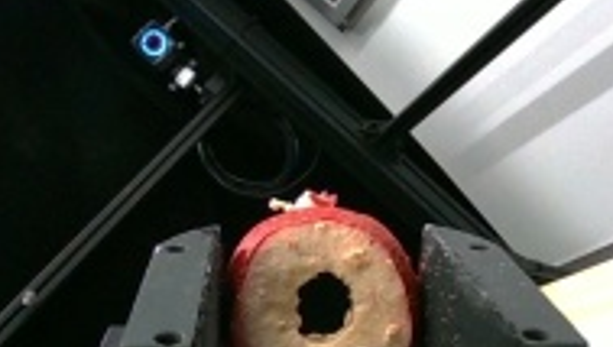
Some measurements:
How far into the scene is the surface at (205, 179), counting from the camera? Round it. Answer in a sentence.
The camera's distance to the surface at (205, 179) comes out to 5 feet.
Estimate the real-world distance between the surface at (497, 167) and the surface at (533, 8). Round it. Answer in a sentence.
The 3D distance between the surface at (497, 167) and the surface at (533, 8) comes to 2 feet.
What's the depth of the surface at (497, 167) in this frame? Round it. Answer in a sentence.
The camera sees the surface at (497, 167) at a depth of 6 feet.
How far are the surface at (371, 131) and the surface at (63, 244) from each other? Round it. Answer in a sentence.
Between the surface at (371, 131) and the surface at (63, 244), the distance is 2 feet.
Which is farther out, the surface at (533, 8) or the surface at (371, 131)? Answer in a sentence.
Of the surface at (533, 8) and the surface at (371, 131), the one with the larger depth is the surface at (371, 131).
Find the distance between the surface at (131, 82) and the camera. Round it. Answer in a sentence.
From the lens, the surface at (131, 82) is about 5 feet away.
